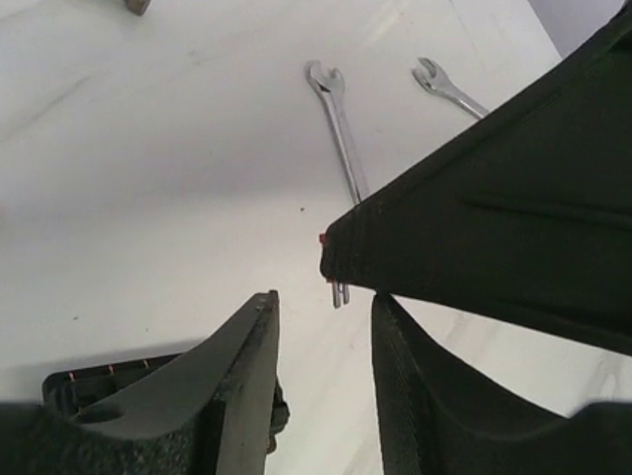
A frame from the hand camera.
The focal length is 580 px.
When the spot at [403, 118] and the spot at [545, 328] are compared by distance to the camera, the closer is the spot at [545, 328].
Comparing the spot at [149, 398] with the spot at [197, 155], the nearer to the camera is the spot at [149, 398].
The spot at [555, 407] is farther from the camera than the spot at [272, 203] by 54 mm.
